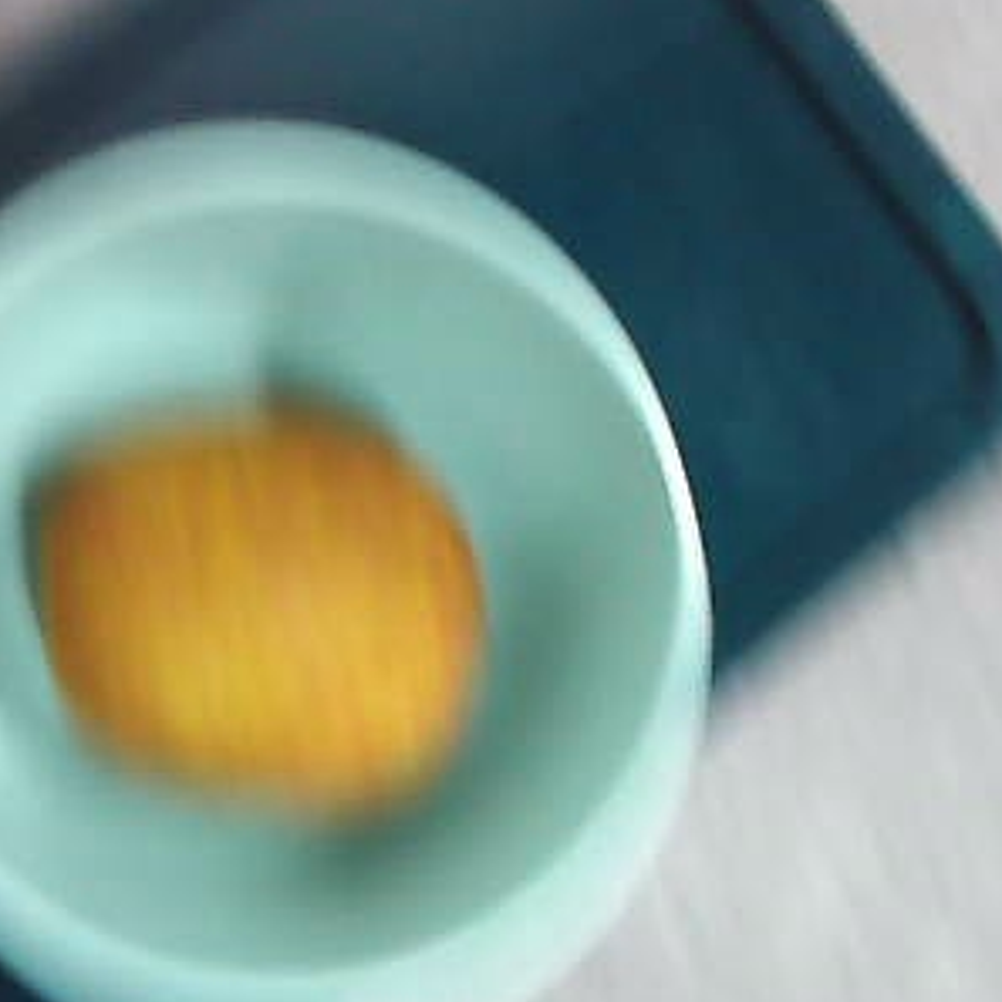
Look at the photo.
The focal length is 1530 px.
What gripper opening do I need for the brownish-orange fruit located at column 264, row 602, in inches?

2.6in

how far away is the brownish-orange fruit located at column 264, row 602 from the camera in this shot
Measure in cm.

22.6cm

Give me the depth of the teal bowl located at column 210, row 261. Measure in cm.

24.0cm

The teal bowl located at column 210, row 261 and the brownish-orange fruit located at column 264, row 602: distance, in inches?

2.2in

